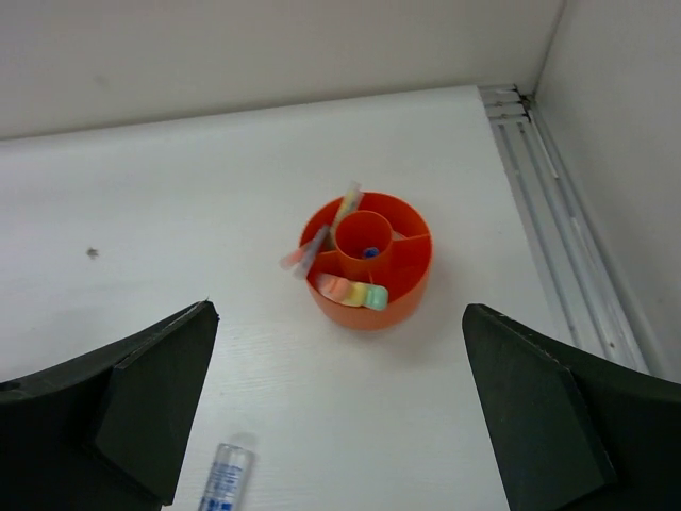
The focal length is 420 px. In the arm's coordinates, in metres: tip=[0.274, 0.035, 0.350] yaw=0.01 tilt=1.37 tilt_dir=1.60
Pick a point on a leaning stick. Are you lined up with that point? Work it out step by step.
Leaning stick: at (308, 259)
Where the gripper would land, going straight down: (372, 429)
Error right in the picture ≈ -0.055 m
Error up in the picture ≈ 0.149 m
Picture right, in the arm's axes = (cos(yaw), sin(yaw)) = (cos(0.01), sin(0.01)) = (1.000, 0.010)
Picture up, in the arm's axes = (-sin(yaw), cos(yaw)) = (-0.010, 1.000)
Move = error right * picture right + error up * picture up = -0.055 * (1.000, 0.010) + 0.149 * (-0.010, 1.000) = (-0.056, 0.148) m
New position = tip + move = (0.274, 0.035) + (-0.056, 0.148) = (0.218, 0.183) m
Length of the move = sqrt((-0.056)^2 + 0.148^2) = 0.158 m
Lined up (within 0.02 m)? 0.158 >= 0.02, so no
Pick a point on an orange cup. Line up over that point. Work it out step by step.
Orange cup: at (396, 309)
Where the gripper would land, going straight down: (372, 429)
Error right in the picture ≈ 0.031 m
Error up in the picture ≈ 0.108 m
Picture right, in the arm's axes = (cos(yaw), sin(yaw)) = (cos(0.01), sin(0.01)) = (1.000, 0.010)
Picture up, in the arm's axes = (-sin(yaw), cos(yaw)) = (-0.010, 1.000)
Move = error right * picture right + error up * picture up = 0.031 * (1.000, 0.010) + 0.108 * (-0.010, 1.000) = (0.030, 0.108) m
New position = tip + move = (0.274, 0.035) + (0.030, 0.108) = (0.304, 0.143) m
Length of the move = sqrt(0.030^2 + 0.108^2) = 0.112 m
Lined up before moving (within 0.02 m)? 0.112 >= 0.02, so no
